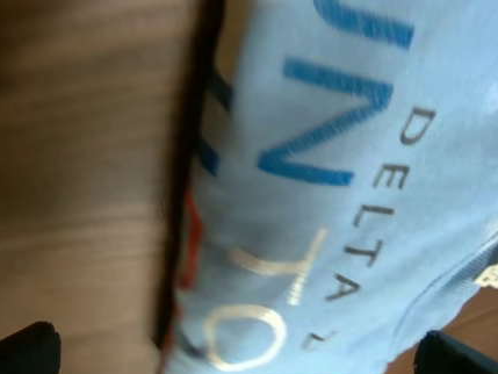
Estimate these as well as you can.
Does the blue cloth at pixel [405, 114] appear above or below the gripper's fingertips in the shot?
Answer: above
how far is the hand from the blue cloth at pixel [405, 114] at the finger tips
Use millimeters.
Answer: 81
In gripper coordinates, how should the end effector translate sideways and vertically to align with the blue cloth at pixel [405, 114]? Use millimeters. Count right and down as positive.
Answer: 50, -49
